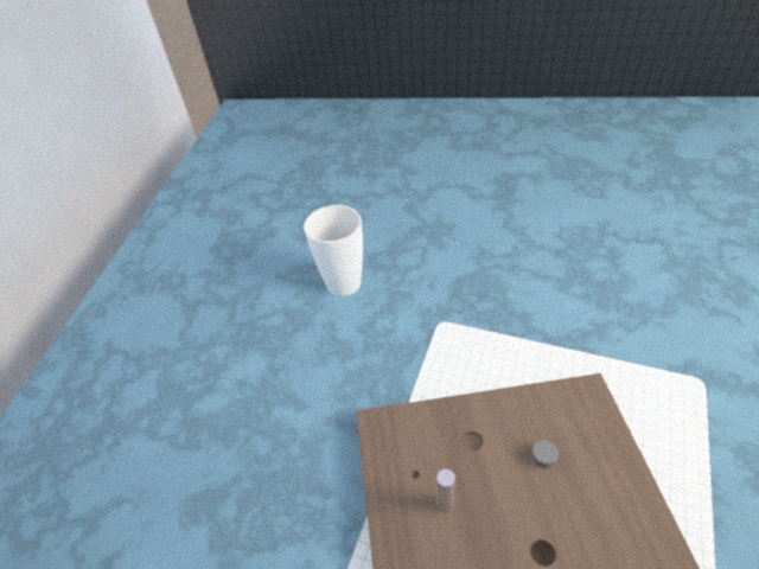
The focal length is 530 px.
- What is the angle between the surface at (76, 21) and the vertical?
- 0°.
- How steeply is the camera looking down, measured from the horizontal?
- 46°.
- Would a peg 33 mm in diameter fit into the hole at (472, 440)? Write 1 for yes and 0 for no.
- 0
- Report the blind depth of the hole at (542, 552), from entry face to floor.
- 11 mm.
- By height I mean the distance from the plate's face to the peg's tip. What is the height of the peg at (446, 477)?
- 43 mm.
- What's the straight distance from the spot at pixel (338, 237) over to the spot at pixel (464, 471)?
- 247 mm.
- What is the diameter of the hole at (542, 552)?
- 16 mm.
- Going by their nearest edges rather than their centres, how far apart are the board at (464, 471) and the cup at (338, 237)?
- 133 mm.
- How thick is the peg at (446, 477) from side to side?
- 11 mm.
